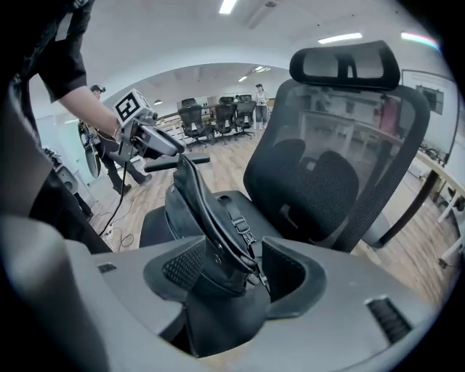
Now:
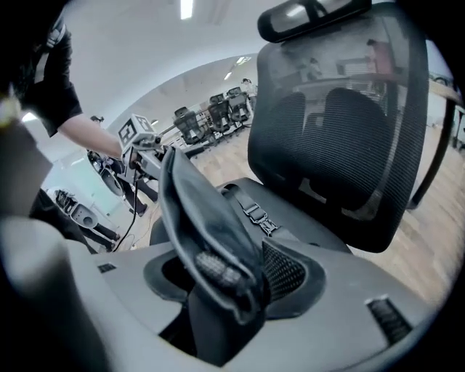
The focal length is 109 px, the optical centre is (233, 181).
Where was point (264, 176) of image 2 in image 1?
[253, 194]
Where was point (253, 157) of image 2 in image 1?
[249, 178]
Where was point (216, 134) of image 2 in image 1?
[216, 132]
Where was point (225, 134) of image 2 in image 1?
[224, 135]
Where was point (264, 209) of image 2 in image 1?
[248, 223]
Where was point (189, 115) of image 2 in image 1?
[195, 108]
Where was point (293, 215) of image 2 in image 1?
[270, 233]
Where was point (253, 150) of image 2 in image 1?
[251, 173]
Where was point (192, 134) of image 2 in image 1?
[192, 127]
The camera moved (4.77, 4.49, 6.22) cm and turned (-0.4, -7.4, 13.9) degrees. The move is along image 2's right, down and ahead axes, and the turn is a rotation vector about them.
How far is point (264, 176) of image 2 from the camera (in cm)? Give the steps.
In image 1: (253, 194)
Lens distortion: small
Without the rotation = (253, 194) rotated by (0.4, 7.4, -13.9) degrees = (270, 187)
Disparity in y = 187 − 176 = 11 px
Pixels from centre = 187 − 181 = 6 px
Depth = (focal length × move down − pixels from centre × move ahead) / disparity = (109 × 4.49 − 6 × 6.22) / 11 = (489.41 − 37.32) / 11 = 452.09 / 11 = 41.1 cm
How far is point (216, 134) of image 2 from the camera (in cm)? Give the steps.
In image 1: (216, 132)
Lens distortion: small
Without the rotation = (216, 132) rotated by (0.4, 7.4, -13.9) degrees = (219, 136)
Disparity in x = 219 − 216 = 3 px, too small to triangulate
Depth ≈ 301.5 cm
